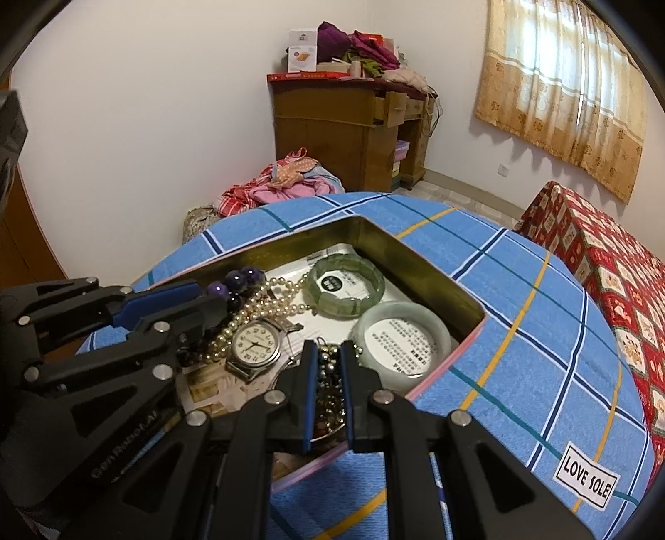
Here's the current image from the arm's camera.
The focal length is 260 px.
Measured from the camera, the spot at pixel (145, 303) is 4.1 inches away.
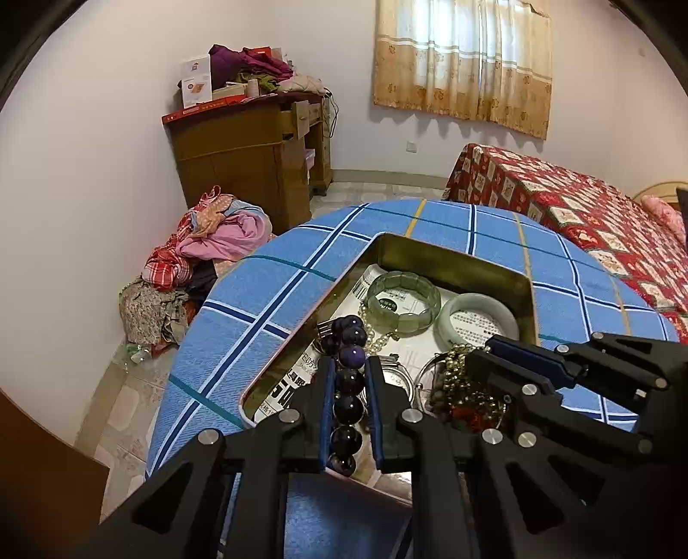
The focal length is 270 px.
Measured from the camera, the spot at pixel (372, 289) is 8.9 inches away.
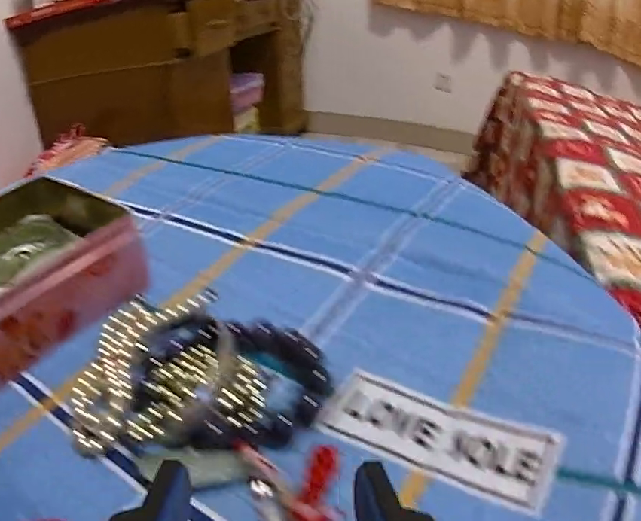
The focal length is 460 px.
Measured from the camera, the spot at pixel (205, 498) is 5.9 inches away.
